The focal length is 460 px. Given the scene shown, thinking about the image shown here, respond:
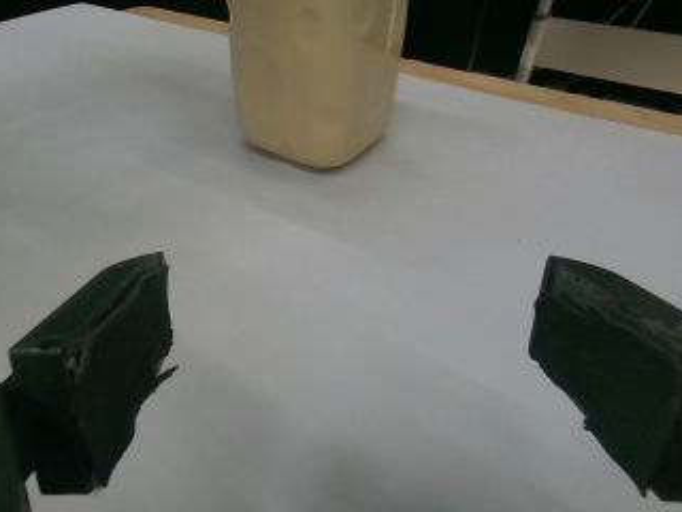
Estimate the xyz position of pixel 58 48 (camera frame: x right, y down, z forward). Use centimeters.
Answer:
(-27.9, -20.6, 43.4)

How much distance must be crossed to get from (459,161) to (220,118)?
0.559 feet

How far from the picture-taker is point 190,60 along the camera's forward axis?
0.420 m

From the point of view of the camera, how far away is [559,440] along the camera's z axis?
162 mm

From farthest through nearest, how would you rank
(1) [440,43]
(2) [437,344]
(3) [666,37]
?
(1) [440,43] → (3) [666,37] → (2) [437,344]

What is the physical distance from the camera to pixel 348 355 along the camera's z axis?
18.2cm

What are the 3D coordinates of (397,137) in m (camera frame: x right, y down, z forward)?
(0.038, -0.081, 0.322)

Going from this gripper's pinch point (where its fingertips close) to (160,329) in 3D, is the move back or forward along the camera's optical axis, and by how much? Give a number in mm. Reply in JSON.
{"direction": "back", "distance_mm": 26}

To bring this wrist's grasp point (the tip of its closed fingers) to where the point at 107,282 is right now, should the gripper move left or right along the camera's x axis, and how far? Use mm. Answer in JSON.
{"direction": "left", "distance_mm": 40}

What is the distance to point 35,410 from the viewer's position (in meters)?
0.061

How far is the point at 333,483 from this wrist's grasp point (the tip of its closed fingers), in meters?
0.072

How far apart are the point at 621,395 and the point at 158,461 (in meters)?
0.131

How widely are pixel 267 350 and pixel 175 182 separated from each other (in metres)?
0.136

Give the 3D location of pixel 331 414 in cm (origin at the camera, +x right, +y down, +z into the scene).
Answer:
(-0.4, 5.5, 16.2)

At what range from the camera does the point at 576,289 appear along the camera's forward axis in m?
0.086

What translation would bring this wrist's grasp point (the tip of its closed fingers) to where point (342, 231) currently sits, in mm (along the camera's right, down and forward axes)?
(0, -19, 127)

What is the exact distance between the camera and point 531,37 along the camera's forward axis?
148.1 cm

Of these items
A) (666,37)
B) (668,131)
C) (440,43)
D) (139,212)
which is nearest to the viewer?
(139,212)

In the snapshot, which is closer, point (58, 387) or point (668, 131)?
point (58, 387)

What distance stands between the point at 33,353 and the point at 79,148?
0.279m

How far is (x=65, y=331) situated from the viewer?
0.205 feet

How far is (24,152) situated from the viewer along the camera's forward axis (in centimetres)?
28.3

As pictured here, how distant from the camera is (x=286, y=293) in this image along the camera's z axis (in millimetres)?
204

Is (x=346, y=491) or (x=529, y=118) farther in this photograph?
(x=529, y=118)

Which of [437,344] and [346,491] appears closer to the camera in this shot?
[346,491]

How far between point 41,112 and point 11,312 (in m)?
0.213

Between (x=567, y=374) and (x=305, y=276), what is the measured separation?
0.455 ft
